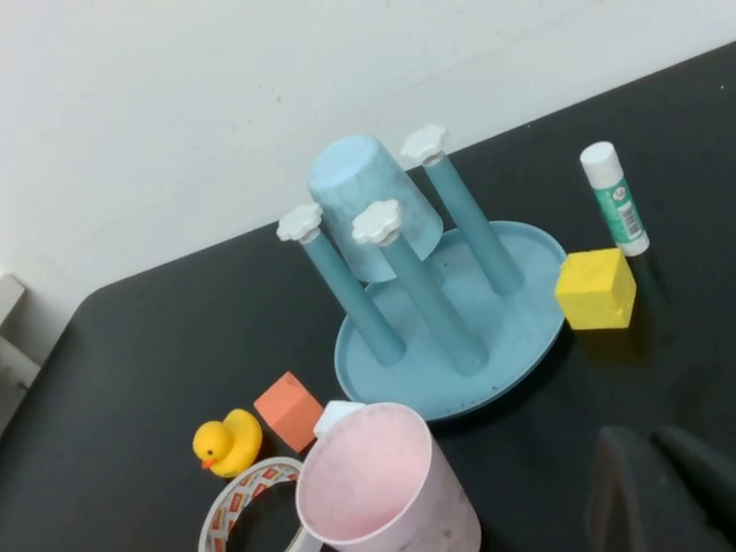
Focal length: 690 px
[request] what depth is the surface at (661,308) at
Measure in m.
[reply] About 0.375 m.
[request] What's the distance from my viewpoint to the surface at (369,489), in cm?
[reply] About 33.9 cm.
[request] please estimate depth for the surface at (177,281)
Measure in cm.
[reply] About 69.2 cm.
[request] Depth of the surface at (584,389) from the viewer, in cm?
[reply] About 36.6 cm.
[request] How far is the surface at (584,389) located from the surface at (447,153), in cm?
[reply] About 29.3 cm.
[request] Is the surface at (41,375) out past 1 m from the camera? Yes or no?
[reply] No.
